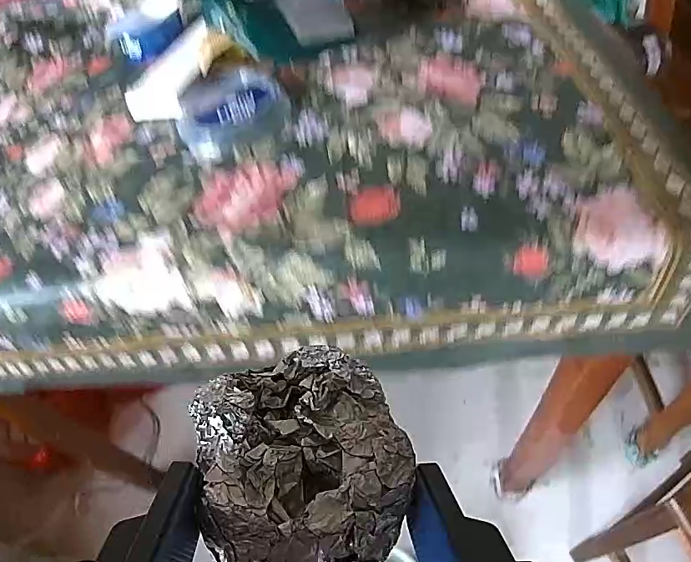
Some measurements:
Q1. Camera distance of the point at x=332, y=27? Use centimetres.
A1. 35 centimetres

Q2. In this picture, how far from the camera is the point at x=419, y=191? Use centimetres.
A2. 27 centimetres

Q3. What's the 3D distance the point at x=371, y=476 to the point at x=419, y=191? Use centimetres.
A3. 20 centimetres

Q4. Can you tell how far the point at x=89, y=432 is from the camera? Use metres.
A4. 0.71 metres

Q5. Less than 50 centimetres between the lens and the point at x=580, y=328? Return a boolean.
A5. True

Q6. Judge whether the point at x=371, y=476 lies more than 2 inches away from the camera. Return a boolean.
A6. True

